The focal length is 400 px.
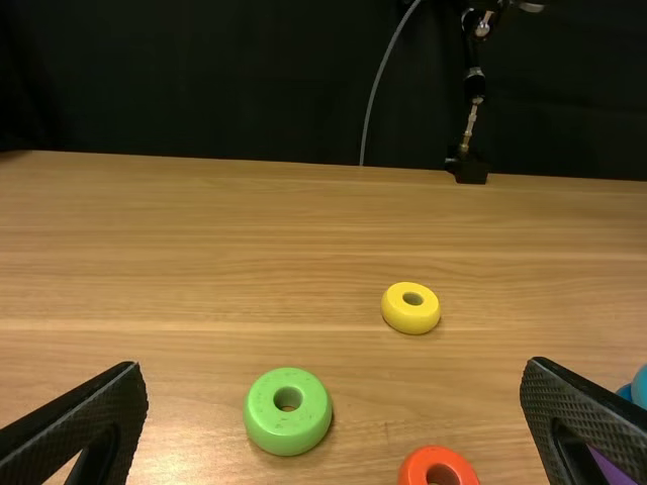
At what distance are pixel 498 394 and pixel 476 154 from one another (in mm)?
428

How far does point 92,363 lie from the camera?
0.880 ft

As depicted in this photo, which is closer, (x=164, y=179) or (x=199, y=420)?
(x=199, y=420)

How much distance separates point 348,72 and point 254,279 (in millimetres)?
410

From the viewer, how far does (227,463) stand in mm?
220

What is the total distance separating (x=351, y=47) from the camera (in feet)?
1.979

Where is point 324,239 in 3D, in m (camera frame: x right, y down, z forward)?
(-0.003, -0.001, 0.429)

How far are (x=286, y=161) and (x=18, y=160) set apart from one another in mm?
385

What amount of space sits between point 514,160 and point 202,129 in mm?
567

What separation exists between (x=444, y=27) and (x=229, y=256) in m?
0.490

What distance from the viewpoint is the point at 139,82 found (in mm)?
612

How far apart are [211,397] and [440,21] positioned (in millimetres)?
609

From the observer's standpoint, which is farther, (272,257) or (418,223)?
(418,223)

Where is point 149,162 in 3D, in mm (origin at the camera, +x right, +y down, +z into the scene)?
(-256, -113, 567)

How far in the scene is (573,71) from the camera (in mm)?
664

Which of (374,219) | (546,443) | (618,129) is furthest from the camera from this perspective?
(618,129)

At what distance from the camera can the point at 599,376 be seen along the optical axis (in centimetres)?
29.4

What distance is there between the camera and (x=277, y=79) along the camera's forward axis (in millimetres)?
620

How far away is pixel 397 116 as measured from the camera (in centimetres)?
66.5

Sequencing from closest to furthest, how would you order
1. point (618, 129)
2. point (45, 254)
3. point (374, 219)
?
point (45, 254), point (374, 219), point (618, 129)

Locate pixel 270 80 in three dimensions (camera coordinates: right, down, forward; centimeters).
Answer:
(-8.9, -25.2, 62.1)

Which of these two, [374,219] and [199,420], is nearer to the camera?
[199,420]

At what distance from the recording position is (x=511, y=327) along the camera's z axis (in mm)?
333
